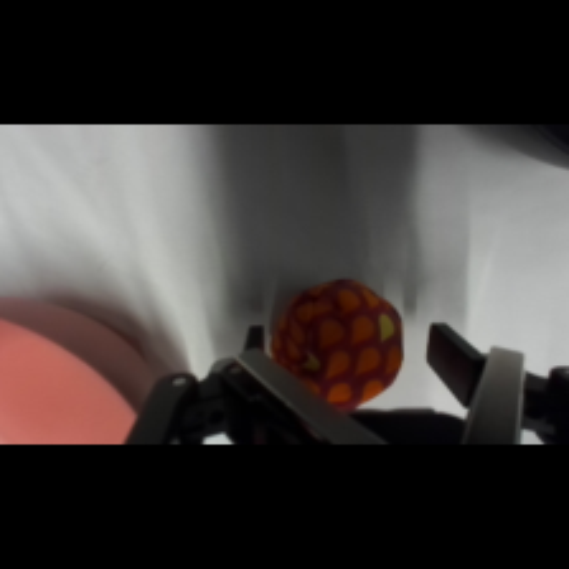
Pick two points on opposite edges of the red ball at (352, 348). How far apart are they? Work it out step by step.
Actual size: about 5.8 cm
Edge pixels: (292, 300), (392, 379)
Size in the image = sqrt((392 - 292)^2 + (379 - 300)^2) = 127 px
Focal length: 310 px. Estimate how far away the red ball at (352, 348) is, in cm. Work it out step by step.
Distance from the camera = focal length * actual size / size in the image = 310 * 5.8 / 127 = 14.2 cm
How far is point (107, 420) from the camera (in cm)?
19.5
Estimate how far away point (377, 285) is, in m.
0.176
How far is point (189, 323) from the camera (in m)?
0.179
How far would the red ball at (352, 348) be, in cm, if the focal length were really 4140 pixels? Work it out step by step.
Distance from the camera = focal length * actual size / size in the image = 4140 * 5.8 / 127 = 189.1 cm
